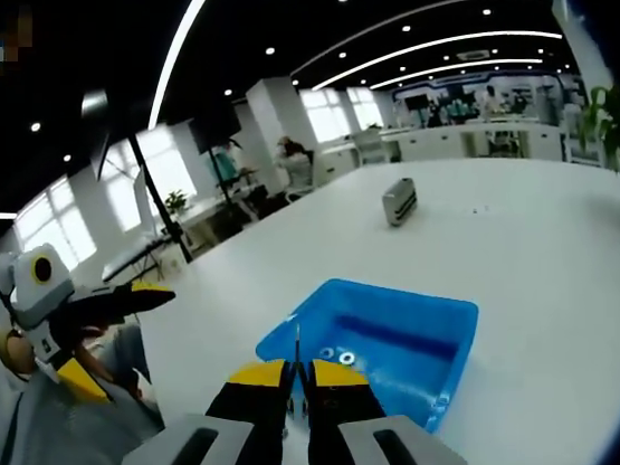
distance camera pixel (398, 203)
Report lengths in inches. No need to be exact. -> Somewhere near 17 inches.
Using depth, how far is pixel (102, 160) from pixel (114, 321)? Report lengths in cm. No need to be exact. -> About 79 centimeters.
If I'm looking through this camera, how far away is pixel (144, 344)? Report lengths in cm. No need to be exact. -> The camera is 32 centimeters from pixel (144, 344).
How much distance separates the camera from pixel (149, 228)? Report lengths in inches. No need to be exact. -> That's 28 inches.
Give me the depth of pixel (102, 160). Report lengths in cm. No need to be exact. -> It's 59 centimeters away.
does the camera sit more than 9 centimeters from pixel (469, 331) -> Yes
